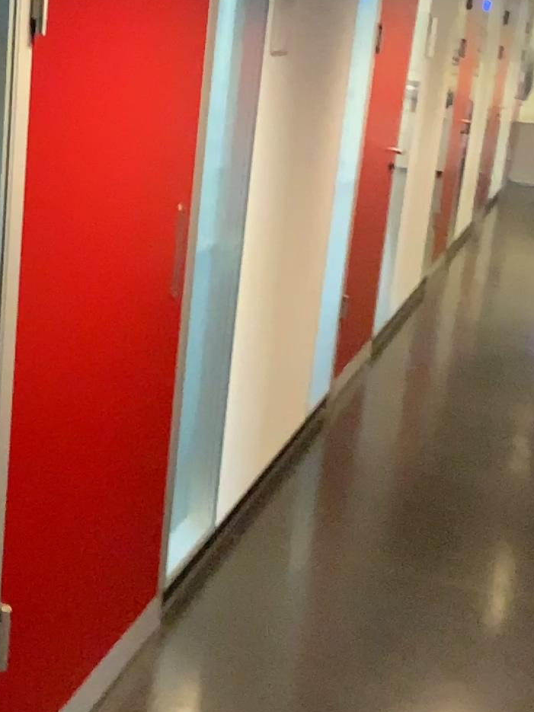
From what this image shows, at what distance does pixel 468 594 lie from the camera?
363 centimetres

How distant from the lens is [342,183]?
475 cm

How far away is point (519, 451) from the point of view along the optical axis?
5006 mm

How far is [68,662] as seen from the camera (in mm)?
2591

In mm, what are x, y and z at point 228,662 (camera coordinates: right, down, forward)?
(-99, 770, 3074)

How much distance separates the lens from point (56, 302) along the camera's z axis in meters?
2.23

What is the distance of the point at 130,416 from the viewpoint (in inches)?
109

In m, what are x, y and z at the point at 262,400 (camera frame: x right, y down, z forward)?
(-0.02, 0.15, 4.05)

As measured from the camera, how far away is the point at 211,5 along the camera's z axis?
2851mm

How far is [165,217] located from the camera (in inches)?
109

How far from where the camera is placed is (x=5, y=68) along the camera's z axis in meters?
1.87
